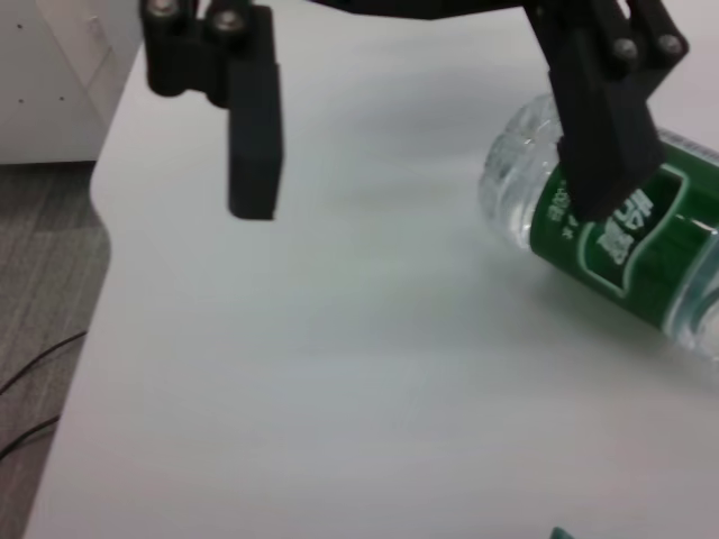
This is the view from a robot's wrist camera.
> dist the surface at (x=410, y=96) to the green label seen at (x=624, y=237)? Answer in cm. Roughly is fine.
17
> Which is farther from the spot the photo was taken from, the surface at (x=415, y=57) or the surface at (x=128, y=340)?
surface at (x=415, y=57)
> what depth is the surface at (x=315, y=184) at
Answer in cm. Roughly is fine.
32
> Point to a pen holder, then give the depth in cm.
pen holder not visible
